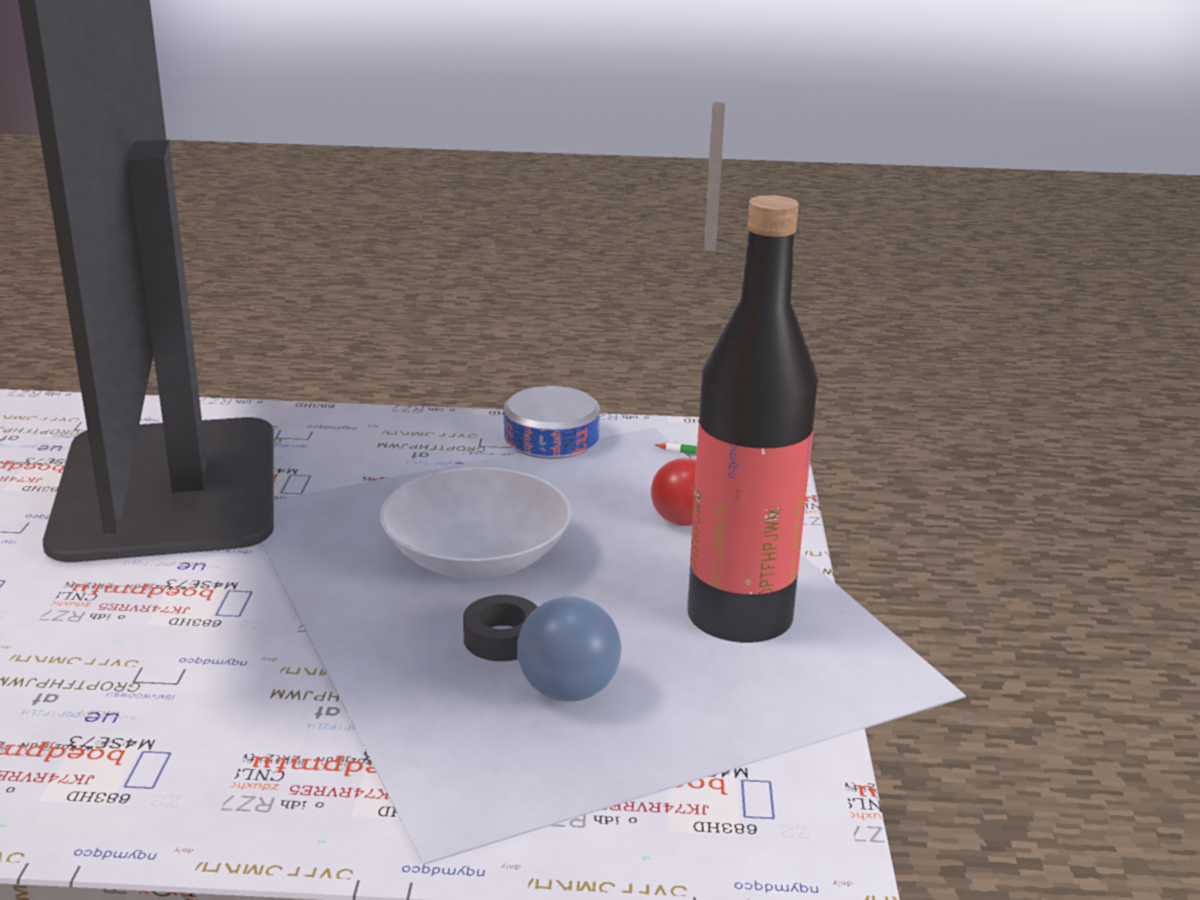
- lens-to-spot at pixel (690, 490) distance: 105.7 centimeters
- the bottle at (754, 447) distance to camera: 87.9 centimeters
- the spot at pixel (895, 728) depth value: 222.7 centimeters
